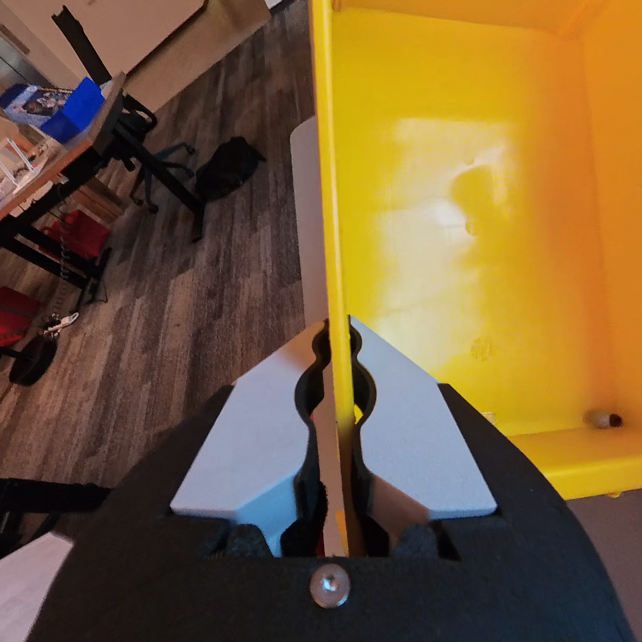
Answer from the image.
* **range to pixel (290,23) (cm):** 342
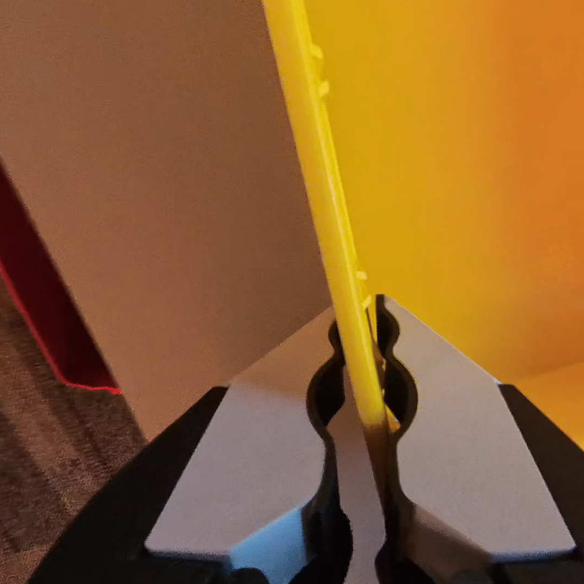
* **range to the yellow plastic bin @ (554,73) (cm):** 16
